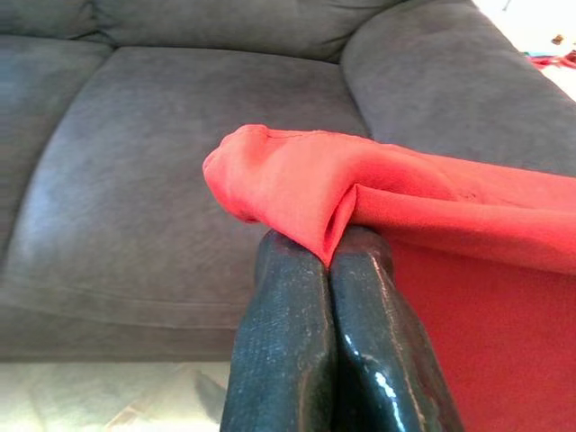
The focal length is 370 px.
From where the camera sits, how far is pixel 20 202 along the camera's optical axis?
443mm

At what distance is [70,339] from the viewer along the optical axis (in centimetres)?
46.2

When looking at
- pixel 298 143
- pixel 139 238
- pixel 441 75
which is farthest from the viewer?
pixel 441 75

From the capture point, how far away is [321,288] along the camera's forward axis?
0.063m

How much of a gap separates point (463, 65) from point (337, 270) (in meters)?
0.575

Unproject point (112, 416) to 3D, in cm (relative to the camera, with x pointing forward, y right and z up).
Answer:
(68.4, -33.6, -38.3)

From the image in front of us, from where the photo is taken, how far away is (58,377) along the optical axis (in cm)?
71.6

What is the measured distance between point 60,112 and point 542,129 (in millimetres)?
650

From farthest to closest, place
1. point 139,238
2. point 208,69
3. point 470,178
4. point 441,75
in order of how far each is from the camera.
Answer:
point 208,69 > point 441,75 > point 139,238 > point 470,178

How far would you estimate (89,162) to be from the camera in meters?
0.472

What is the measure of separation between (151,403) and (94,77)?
607 millimetres

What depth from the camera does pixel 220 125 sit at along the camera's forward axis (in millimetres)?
528

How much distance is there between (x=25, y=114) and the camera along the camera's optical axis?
521 mm

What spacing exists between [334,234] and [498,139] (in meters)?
0.443

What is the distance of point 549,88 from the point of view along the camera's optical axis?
49.3 centimetres

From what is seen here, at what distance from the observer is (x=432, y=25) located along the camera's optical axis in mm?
631

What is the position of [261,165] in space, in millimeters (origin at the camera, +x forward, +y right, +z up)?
(86, -7, 11)

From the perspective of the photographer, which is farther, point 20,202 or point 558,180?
point 20,202

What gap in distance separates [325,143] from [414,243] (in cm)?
3.3

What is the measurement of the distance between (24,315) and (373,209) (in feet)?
1.615

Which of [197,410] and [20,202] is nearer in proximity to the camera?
[20,202]

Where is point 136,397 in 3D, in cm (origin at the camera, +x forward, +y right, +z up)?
(70.8, -30.0, -35.9)

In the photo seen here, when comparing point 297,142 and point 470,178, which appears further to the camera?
point 470,178
